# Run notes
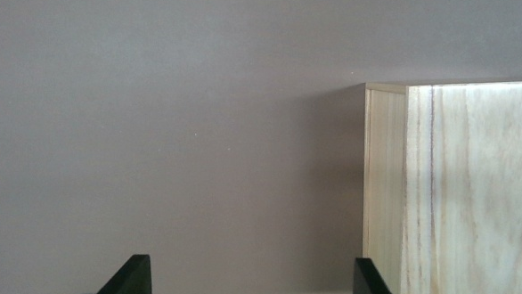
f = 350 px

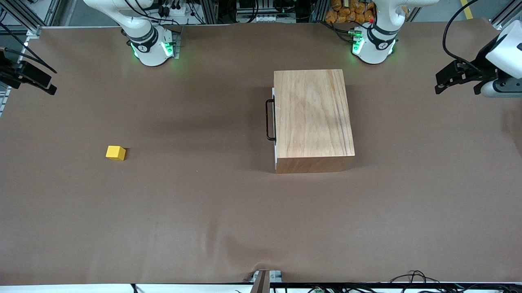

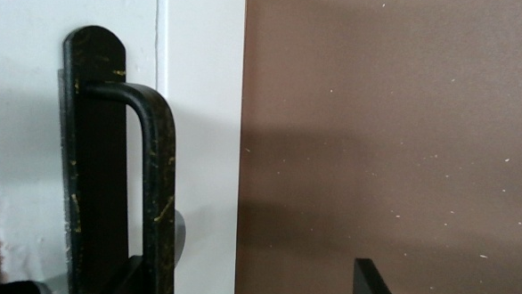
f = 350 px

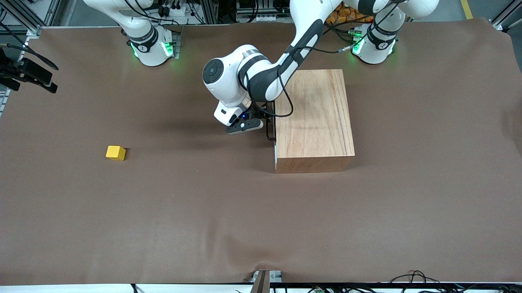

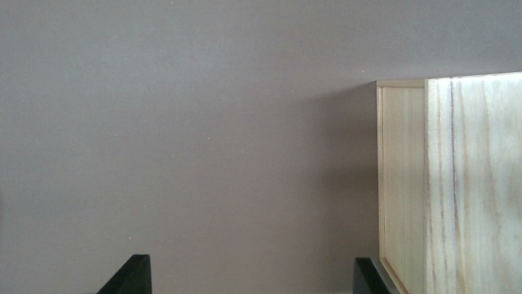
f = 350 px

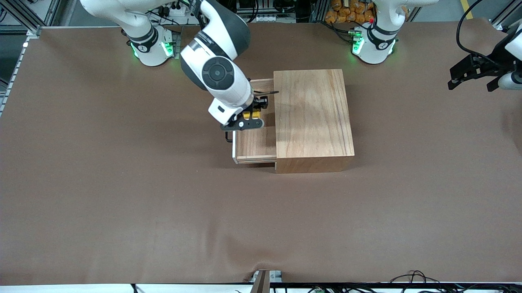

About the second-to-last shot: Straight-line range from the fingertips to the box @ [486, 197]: 0.386m.
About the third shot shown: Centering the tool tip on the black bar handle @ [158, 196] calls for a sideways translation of 0.032m to the left.
